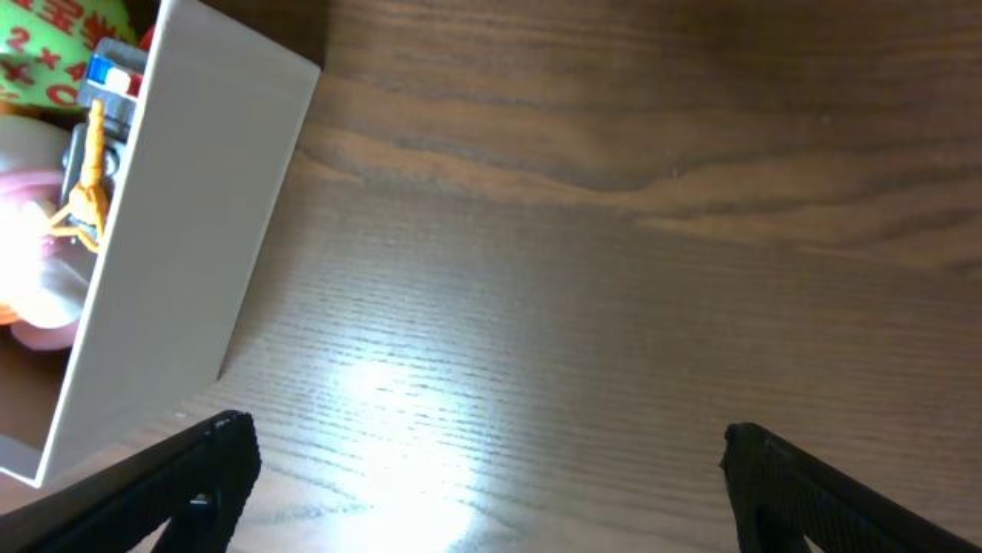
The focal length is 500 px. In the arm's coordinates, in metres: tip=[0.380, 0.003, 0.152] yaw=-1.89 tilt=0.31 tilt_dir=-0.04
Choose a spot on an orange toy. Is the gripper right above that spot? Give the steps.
Orange toy: at (86, 208)
Where the gripper would land: (516, 299)
Error right in the picture ≈ -0.168 m
Error up in the picture ≈ 0.047 m
Picture right, in the arm's axes = (cos(yaw), sin(yaw)) = (cos(-1.89), sin(-1.89)) = (-0.314, -0.949)
Picture up, in the arm's axes = (-sin(yaw), cos(yaw)) = (0.949, -0.314)
Move = error right · picture right + error up · picture up = -0.168 · (-0.314, -0.949) + 0.047 · (0.949, -0.314) = (0.097, 0.145) m
New position = tip + move = (0.380, 0.003) + (0.097, 0.145) = (0.477, 0.148) m
Distance to move = √(0.097² + 0.145²) = 0.174 m
Lined up (within 0.02 m)? 0.174 ≥ 0.02, so no
